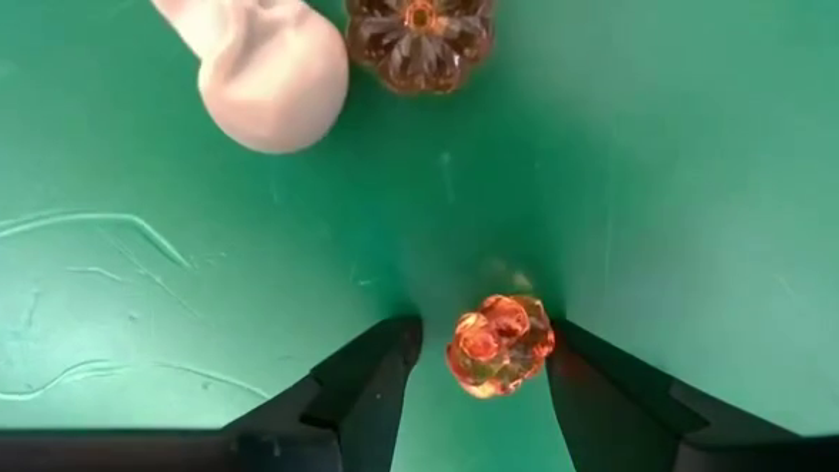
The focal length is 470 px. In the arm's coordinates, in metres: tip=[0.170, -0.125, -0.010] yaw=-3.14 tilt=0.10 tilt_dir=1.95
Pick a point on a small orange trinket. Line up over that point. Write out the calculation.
Small orange trinket: at (500, 344)
Where the gripper would land: (479, 338)
Offset right in the image ≈ 0.002 m
Offset up in the image ≈ 0.008 m
Image right, in the arm's axes = (cos(yaw), sin(yaw)) = (cos(-3.14), sin(-3.14)) = (-1.000, -0.002)
Image up, in the arm's axes = (-sin(yaw), cos(yaw)) = (0.002, -1.000)
Move = offset right × image right + offset up × image up = 0.002 × (-1.000, -0.002) + 0.008 × (0.002, -1.000) = (-0.002, -0.008) m
Target = tip + move = (0.170, -0.125) + (-0.002, -0.008) = (0.168, -0.133) m
Distance to move = √((-0.002)² + (-0.008)²) = 0.008 m
Lined up to begin with (within 0.02 m)? 0.008 < 0.02, so yes
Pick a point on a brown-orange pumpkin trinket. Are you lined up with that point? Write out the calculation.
Brown-orange pumpkin trinket: at (418, 34)
Where the gripper would land: (479, 338)
Offset right in the image ≈ -0.014 m
Offset up in the image ≈ 0.064 m
Image right, in the arm's axes = (cos(yaw), sin(yaw)) = (cos(-3.14), sin(-3.14)) = (-1.000, -0.002)
Image up, in the arm's axes = (-sin(yaw), cos(yaw)) = (0.002, -1.000)
Move = offset right × image right + offset up × image up = -0.014 × (-1.000, -0.002) + 0.064 × (0.002, -1.000) = (0.014, -0.064) m
Target = tip + move = (0.170, -0.125) + (0.014, -0.064) = (0.184, -0.189) m
Distance to move = √(0.014² + (-0.064)²) = 0.066 m
Lined up (within 0.02 m)? 0.066 ≥ 0.02, so no
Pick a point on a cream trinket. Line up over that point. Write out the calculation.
Cream trinket: at (266, 72)
Where the gripper would land: (479, 338)
Offset right in the image ≈ -0.036 m
Offset up in the image ≈ 0.059 m
Image right, in the arm's axes = (cos(yaw), sin(yaw)) = (cos(-3.14), sin(-3.14)) = (-1.000, -0.002)
Image up, in the arm's axes = (-sin(yaw), cos(yaw)) = (0.002, -1.000)
Move = offset right × image right + offset up × image up = -0.036 × (-1.000, -0.002) + 0.059 × (0.002, -1.000) = (0.036, -0.059) m
Target = tip + move = (0.170, -0.125) + (0.036, -0.059) = (0.206, -0.184) m
Distance to move = √(0.036² + (-0.059)²) = 0.069 m
Lined up to begin with (within 0.02 m)? 0.069 ≥ 0.02, so no
